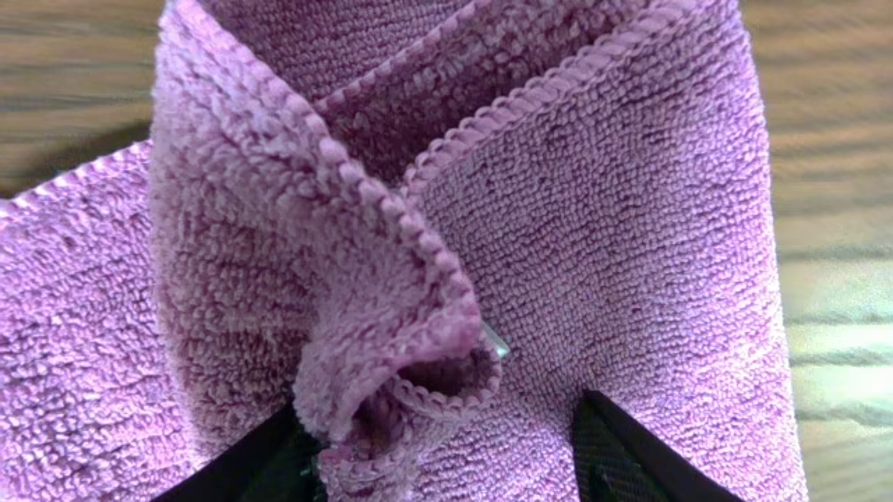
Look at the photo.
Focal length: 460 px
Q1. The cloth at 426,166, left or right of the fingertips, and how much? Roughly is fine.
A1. 3 mm left.

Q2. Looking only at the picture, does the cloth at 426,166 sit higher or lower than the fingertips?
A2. Higher.

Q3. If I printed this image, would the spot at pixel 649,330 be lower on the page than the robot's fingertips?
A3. No.

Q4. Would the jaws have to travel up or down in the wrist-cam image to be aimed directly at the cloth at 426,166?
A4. Up.

